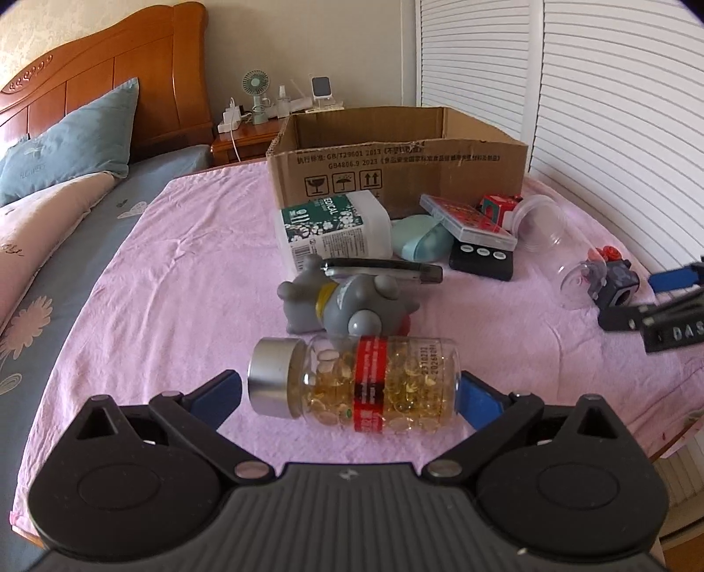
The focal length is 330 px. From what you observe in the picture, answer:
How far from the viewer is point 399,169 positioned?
10.69 inches

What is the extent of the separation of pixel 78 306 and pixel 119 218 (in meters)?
0.309

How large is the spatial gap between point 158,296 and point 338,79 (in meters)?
1.246

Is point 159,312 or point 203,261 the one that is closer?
point 159,312

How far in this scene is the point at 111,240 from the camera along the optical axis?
1.679ft

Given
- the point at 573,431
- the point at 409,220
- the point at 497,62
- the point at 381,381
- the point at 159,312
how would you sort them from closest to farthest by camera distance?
the point at 573,431, the point at 381,381, the point at 159,312, the point at 409,220, the point at 497,62

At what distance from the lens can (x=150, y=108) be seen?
866mm

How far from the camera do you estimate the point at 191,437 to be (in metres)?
0.068

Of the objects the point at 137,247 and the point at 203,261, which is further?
the point at 137,247

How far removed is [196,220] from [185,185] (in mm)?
146

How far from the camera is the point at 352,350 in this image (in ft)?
0.435

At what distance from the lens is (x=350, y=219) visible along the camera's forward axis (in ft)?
0.741

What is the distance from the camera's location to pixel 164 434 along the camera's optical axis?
0.256 ft

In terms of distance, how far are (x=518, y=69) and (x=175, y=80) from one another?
1059mm

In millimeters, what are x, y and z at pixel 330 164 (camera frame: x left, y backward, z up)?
(15, -263, 110)

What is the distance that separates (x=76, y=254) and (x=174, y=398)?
63.0cm

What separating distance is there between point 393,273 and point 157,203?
1.243ft

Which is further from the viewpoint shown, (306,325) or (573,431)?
(306,325)

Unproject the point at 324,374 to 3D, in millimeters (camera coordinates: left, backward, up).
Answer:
(9, -128, -32)

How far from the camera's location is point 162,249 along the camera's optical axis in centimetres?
29.9

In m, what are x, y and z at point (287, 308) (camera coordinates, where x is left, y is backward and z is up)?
(0.034, -0.183, -0.008)

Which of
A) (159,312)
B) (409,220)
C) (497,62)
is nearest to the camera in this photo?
(159,312)

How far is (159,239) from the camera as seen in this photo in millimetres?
317
